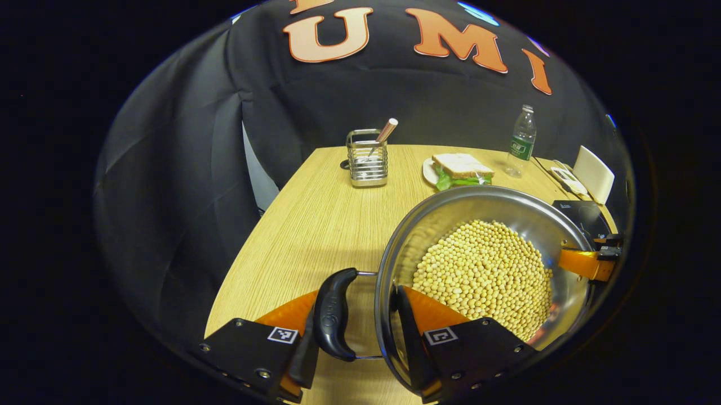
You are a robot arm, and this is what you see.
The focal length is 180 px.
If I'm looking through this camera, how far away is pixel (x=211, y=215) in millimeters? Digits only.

466

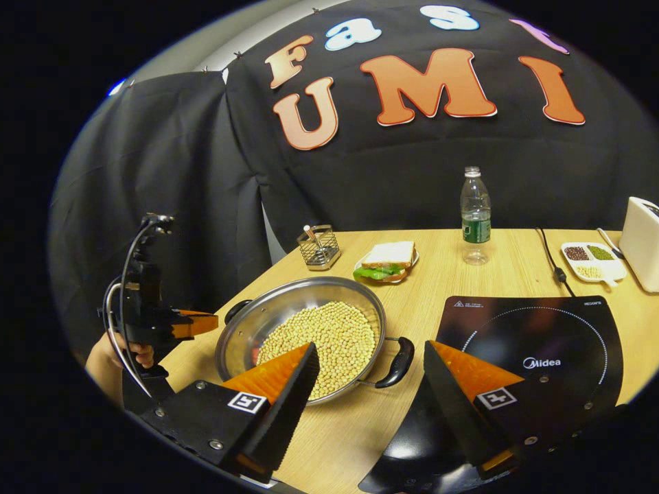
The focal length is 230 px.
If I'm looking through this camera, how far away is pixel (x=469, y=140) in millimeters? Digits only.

446

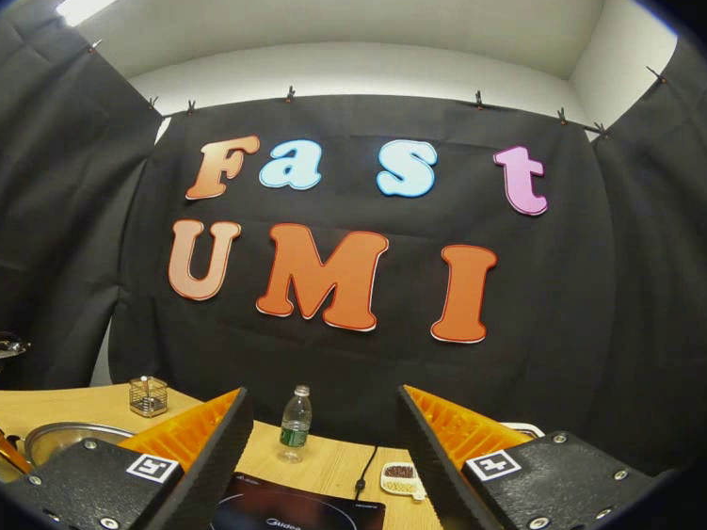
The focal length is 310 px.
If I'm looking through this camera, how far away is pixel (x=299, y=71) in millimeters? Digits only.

2281

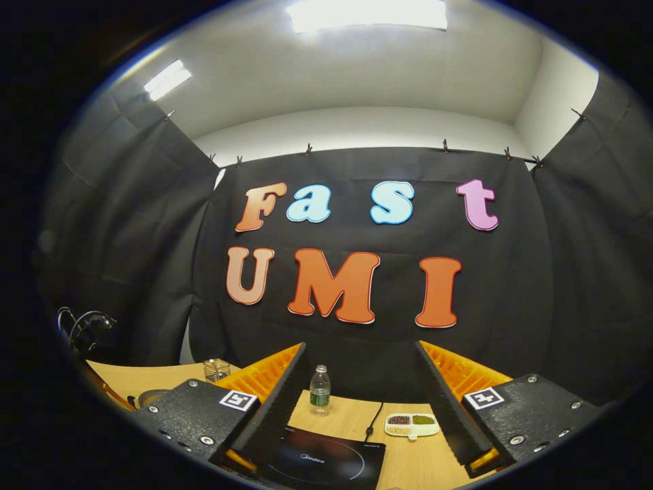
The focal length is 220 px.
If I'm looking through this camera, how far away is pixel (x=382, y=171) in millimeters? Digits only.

1010

